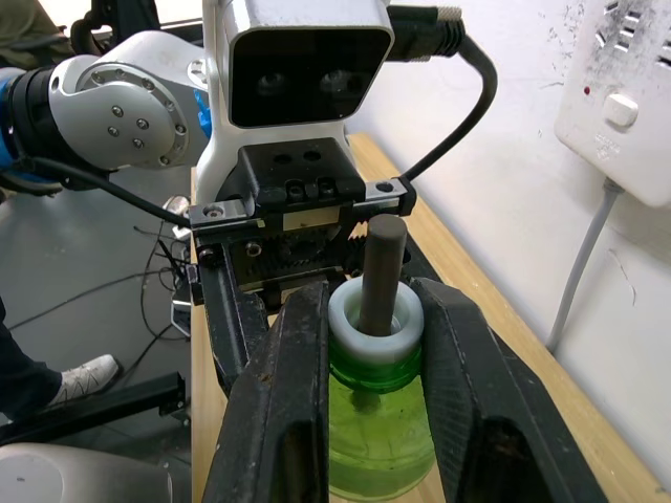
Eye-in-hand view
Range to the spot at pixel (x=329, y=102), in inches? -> Maybe 4.9 in.
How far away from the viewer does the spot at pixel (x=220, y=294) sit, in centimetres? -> The spot at pixel (x=220, y=294) sits about 13.1 cm away.
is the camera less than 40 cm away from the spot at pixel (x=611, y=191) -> yes
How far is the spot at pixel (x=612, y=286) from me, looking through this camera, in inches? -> It's roughly 10.8 in from the lens.
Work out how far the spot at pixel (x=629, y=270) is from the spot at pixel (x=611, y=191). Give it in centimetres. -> Approximately 5.5 cm.
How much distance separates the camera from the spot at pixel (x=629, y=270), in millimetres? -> Maybe 258 mm.
